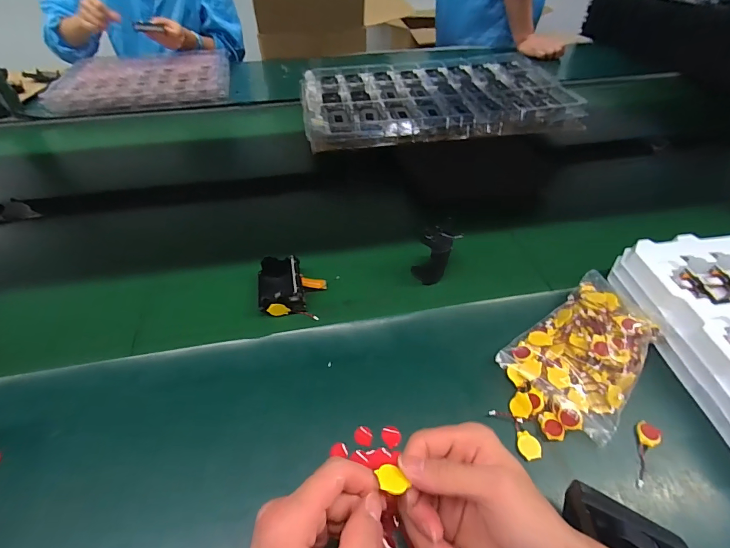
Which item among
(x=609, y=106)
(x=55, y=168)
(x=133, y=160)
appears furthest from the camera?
(x=609, y=106)

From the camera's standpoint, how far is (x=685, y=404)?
1.226 ft

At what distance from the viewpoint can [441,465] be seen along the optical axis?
0.241m

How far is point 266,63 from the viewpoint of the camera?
107.8cm

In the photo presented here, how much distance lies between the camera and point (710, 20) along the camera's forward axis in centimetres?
100.5

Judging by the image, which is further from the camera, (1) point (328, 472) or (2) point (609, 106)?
(2) point (609, 106)

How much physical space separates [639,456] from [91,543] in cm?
47.0

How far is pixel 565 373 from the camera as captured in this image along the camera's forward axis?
368 millimetres

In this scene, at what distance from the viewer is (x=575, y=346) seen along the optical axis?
0.378 meters

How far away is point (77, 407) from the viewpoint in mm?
350

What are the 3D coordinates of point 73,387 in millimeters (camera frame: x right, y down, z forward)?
(-279, 109, 358)

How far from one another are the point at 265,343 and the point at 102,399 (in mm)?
156

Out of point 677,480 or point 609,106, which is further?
point 609,106

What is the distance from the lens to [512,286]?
0.486m

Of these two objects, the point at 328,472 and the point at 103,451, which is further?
the point at 103,451

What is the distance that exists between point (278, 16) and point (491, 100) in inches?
26.02

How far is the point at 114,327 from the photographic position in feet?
1.424

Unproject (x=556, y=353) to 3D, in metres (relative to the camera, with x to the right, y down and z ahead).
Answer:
(0.195, 0.080, 0.380)

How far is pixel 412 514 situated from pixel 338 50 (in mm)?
1177

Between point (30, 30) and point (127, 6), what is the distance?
0.821 feet

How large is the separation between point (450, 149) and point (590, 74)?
0.986m

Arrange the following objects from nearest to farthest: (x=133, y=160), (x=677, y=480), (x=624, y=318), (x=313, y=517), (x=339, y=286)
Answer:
(x=313, y=517)
(x=677, y=480)
(x=624, y=318)
(x=339, y=286)
(x=133, y=160)

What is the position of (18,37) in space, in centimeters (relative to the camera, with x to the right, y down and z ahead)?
(-89.3, -60.9, 96.3)
